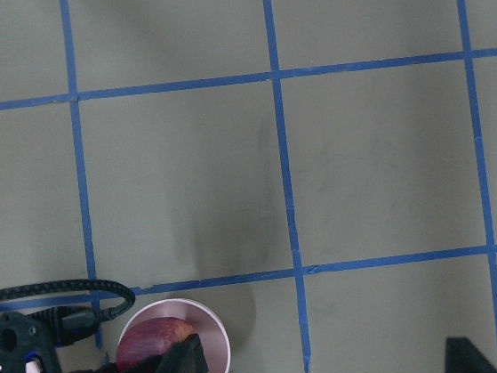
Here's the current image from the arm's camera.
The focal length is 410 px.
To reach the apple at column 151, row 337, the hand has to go left.
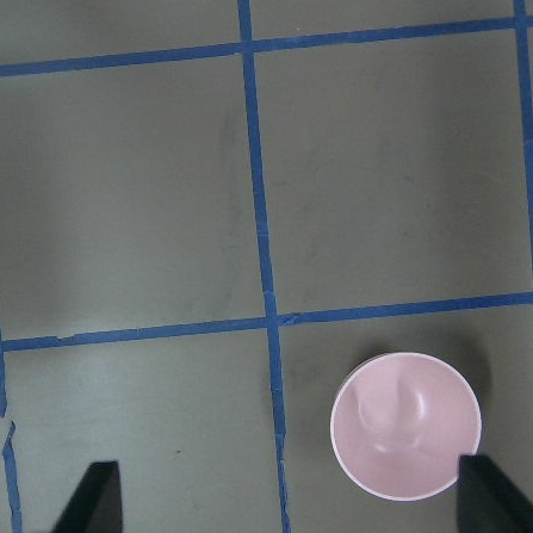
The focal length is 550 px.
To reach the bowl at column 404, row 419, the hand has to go right.
